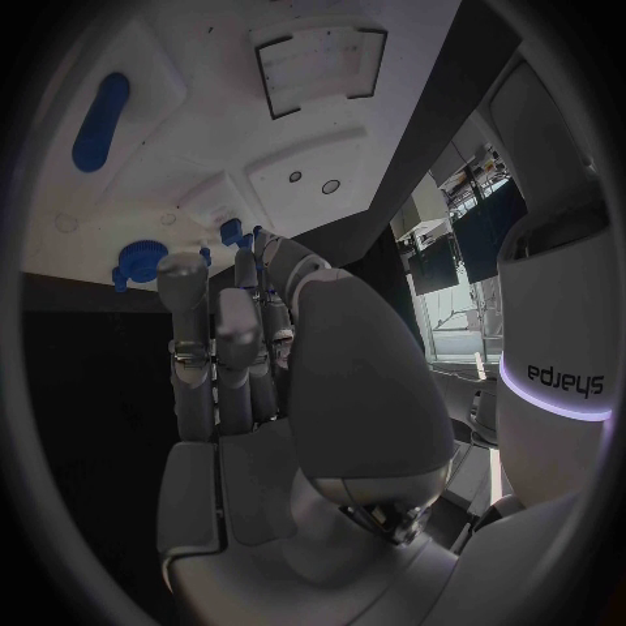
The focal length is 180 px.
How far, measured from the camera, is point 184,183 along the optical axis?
104 millimetres

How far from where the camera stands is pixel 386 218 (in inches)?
14.28

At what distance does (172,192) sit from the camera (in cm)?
10.4

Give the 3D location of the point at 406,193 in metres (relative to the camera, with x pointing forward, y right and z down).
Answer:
(0.269, 0.183, -0.178)

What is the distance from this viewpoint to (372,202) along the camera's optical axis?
0.270 m

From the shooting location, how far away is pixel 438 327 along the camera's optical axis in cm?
344.6

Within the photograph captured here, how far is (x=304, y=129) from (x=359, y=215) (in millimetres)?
223

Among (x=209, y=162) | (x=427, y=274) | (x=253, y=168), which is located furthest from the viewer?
(x=427, y=274)

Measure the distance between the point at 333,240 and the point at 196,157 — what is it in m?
0.321

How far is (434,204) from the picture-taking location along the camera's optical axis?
1268mm

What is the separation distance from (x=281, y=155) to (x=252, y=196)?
0.049 m

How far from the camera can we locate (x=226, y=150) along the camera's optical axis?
0.099 m

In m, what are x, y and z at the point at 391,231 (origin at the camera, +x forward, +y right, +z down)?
(1.476, 0.784, -0.610)

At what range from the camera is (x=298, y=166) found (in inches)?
5.45

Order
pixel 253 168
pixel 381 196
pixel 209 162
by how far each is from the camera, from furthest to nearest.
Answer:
pixel 381 196, pixel 253 168, pixel 209 162

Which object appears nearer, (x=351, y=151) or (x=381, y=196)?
(x=351, y=151)

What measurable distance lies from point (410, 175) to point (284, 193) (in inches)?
7.94

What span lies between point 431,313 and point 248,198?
4.480 meters

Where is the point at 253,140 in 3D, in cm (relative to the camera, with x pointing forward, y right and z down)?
(10.2, -4.1, -10.2)

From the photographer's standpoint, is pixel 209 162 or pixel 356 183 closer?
pixel 209 162

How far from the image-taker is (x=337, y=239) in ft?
1.258

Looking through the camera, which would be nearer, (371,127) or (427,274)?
(371,127)

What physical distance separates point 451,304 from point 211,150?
4309 mm
